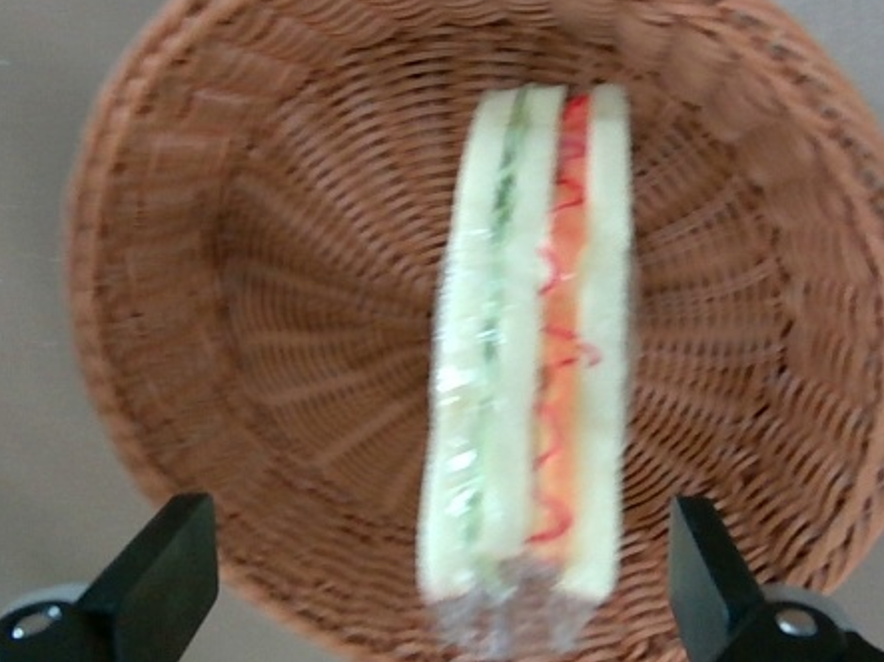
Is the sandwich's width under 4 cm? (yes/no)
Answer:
no
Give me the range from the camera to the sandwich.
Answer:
20.5 cm
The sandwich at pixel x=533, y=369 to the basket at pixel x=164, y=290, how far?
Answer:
16.6 cm
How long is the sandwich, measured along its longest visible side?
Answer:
16.4 cm
